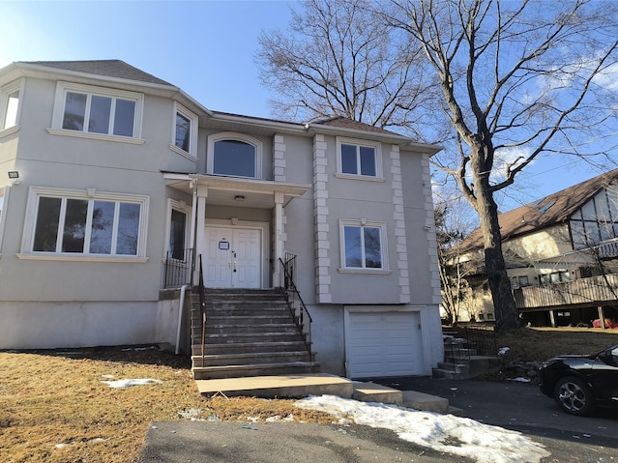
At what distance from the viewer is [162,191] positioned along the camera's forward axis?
35.7ft

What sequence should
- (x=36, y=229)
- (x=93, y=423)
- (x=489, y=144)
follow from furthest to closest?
(x=489, y=144)
(x=36, y=229)
(x=93, y=423)

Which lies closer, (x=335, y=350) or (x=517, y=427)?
(x=517, y=427)

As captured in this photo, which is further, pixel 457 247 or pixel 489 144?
pixel 457 247

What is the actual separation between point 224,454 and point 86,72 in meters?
10.6

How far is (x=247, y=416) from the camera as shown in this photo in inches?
204

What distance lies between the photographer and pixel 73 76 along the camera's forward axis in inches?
413

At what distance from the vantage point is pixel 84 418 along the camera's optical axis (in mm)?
4639

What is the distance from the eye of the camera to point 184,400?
18.7ft

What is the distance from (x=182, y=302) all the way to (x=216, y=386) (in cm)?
356

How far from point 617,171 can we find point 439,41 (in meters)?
14.8

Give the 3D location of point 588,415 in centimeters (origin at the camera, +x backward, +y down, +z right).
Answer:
(-712, 317, 482)

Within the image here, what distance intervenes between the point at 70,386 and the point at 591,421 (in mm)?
8330

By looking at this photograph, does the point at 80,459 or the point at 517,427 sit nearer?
the point at 80,459

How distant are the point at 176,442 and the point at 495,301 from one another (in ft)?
46.8

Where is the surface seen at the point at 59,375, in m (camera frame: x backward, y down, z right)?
(-6.86, 2.40, -4.15)

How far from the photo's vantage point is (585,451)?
509 cm

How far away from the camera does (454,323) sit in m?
21.6

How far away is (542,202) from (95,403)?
31.0 m

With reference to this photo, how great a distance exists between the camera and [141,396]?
5.76 metres

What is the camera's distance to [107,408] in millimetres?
5072

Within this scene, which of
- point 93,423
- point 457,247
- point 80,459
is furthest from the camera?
point 457,247

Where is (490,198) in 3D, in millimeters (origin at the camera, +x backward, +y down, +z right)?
(-16667, -1327, 7337)
